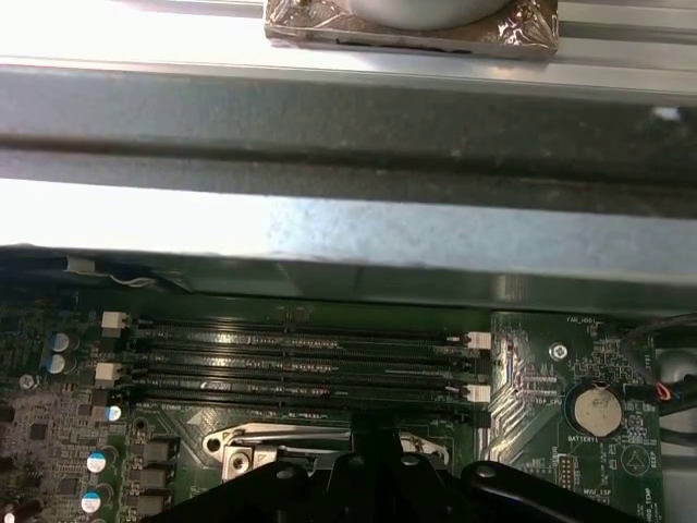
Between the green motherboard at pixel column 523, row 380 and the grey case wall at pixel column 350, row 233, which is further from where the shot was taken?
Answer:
the green motherboard
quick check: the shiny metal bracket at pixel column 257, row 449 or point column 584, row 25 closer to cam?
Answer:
the shiny metal bracket at pixel column 257, row 449
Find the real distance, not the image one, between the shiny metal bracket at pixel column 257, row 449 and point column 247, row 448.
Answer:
0.4 cm
